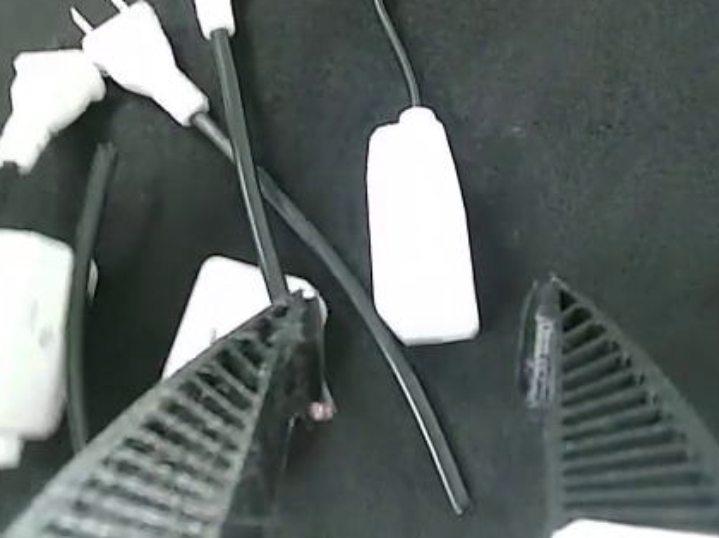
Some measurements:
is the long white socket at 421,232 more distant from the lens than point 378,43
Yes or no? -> no
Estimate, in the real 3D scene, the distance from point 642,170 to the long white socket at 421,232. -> Best guess: 2.4 inches.
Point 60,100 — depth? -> Estimated at 8.7 inches.
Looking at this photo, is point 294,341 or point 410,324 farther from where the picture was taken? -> The more distant is point 410,324.
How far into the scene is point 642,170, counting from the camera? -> The depth is 7.6 inches.
